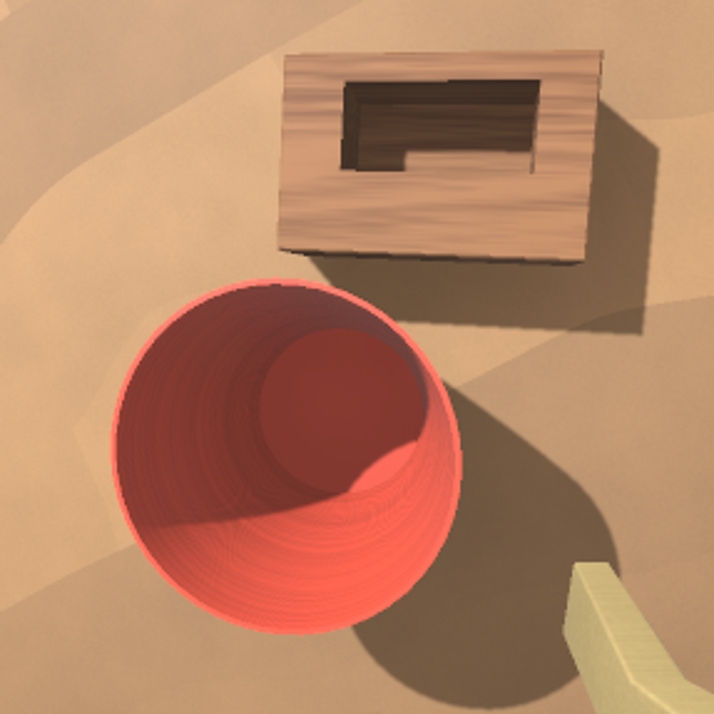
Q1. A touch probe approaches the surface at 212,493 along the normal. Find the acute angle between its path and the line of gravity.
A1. 80 deg

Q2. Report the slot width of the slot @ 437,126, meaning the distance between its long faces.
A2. 19 millimetres

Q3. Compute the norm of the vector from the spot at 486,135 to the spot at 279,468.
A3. 100 millimetres

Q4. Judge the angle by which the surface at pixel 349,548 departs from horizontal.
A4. 80 deg

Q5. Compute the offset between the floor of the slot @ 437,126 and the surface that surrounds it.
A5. 23 millimetres

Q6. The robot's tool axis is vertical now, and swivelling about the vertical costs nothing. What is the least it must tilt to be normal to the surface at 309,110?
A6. 0 deg

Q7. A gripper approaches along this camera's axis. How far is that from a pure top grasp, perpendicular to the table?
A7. 10 deg

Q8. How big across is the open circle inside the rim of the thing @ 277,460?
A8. 66 millimetres

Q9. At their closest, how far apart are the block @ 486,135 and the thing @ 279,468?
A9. 13 millimetres

